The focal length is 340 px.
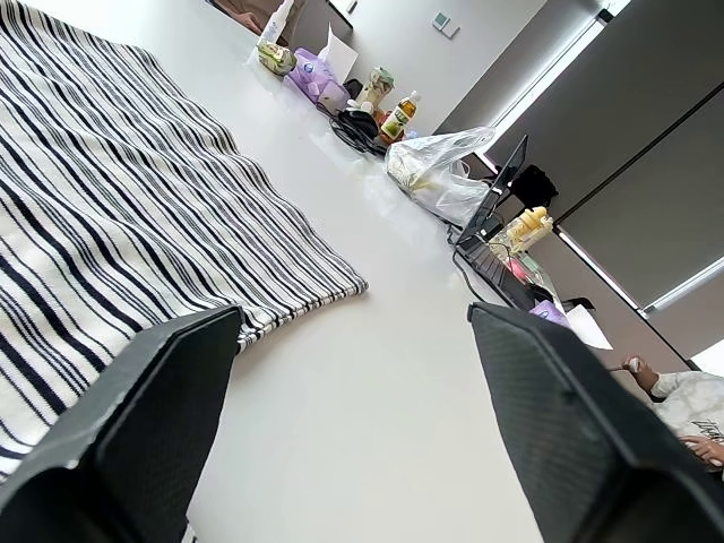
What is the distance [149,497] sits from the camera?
0.06 metres

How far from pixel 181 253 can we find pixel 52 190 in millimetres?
63

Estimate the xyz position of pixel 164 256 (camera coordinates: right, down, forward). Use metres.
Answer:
(-0.104, -0.019, 0.182)

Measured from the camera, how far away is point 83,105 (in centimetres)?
22.6

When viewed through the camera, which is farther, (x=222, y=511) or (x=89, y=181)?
(x=89, y=181)

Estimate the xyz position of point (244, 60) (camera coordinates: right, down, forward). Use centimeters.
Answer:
(-20.3, -40.8, 60.6)

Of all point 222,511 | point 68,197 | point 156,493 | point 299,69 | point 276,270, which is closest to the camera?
point 156,493

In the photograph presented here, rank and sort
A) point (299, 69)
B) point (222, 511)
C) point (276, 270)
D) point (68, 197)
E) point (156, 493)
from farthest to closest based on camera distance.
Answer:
point (299, 69), point (276, 270), point (68, 197), point (222, 511), point (156, 493)

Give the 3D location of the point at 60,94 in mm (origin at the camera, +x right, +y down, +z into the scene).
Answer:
(-192, -127, 217)

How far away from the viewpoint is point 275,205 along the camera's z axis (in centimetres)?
30.7

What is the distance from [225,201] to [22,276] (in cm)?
14.6

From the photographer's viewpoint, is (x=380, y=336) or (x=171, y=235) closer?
(x=171, y=235)

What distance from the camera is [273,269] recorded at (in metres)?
0.24

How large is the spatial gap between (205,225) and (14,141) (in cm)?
9.8

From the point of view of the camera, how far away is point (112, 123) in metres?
0.23

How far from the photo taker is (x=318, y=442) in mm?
175

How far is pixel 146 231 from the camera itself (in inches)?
7.33

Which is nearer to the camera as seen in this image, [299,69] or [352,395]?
[352,395]

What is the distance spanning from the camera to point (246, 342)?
0.18 metres

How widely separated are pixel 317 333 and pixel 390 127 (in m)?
0.94

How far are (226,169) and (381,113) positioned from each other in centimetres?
97.6

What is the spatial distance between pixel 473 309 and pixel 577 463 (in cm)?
4.9

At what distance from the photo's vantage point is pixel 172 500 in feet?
0.22
